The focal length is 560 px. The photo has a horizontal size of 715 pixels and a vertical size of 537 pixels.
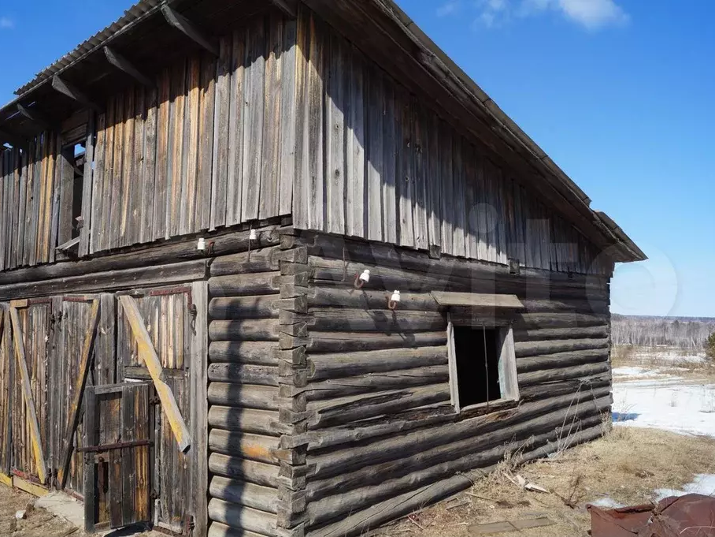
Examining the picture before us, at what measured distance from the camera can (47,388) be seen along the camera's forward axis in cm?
908

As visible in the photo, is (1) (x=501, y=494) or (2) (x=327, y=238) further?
(1) (x=501, y=494)

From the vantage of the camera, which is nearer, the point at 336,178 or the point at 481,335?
the point at 336,178

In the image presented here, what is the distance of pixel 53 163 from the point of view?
9649 millimetres

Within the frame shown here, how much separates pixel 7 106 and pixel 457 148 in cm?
735

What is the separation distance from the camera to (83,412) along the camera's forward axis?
8.34 m

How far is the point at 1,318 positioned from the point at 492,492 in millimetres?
9119

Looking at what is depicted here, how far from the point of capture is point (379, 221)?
7075 millimetres

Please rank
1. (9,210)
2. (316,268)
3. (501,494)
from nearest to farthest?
(316,268)
(501,494)
(9,210)

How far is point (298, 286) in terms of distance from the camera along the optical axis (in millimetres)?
5924

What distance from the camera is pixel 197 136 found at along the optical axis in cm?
702

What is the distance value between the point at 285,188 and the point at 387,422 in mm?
3104

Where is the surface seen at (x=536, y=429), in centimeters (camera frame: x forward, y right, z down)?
(986, 316, 283)

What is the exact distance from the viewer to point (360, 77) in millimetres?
7012

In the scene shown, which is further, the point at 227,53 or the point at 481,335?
the point at 481,335

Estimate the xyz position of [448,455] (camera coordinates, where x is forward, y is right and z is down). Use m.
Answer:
(7.91, 1.28, 2.63)

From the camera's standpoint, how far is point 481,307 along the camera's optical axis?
8.84 m

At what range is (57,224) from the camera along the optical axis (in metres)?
9.28

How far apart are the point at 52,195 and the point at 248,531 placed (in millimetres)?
6685

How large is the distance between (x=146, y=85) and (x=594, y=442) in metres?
10.4

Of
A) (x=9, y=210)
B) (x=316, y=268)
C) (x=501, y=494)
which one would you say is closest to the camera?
(x=316, y=268)

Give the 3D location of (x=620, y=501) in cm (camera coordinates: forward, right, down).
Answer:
(774, 365, 322)

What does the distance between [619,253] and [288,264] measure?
371 inches
